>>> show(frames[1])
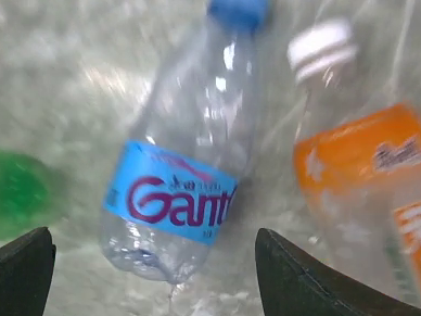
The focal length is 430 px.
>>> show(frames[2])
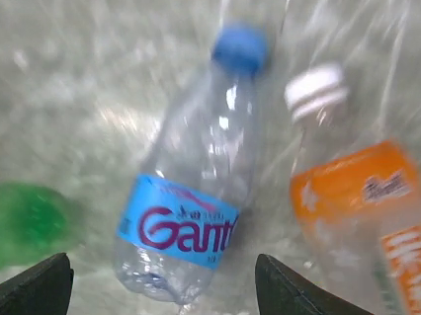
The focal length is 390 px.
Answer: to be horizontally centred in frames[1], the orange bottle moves left.
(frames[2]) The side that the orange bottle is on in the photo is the right.
